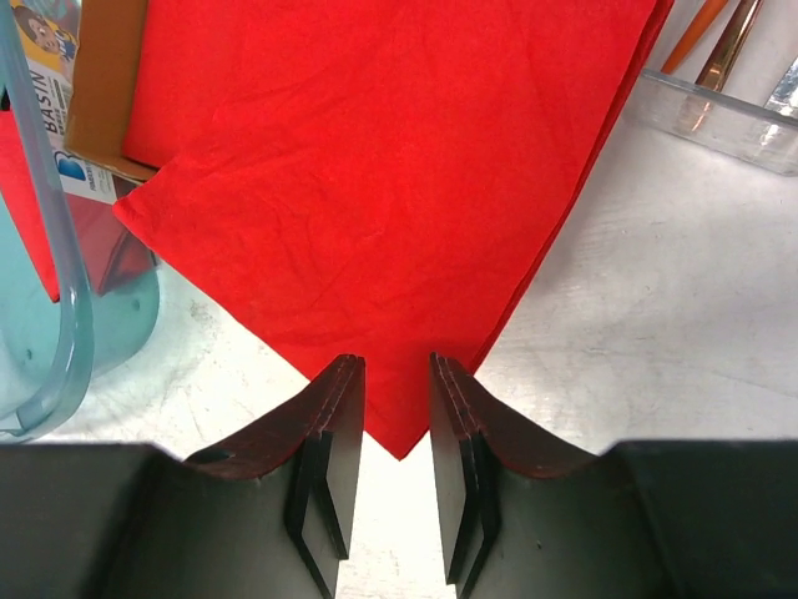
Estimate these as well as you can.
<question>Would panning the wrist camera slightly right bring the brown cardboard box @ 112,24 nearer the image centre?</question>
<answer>no</answer>
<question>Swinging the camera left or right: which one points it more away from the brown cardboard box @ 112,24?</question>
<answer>right</answer>
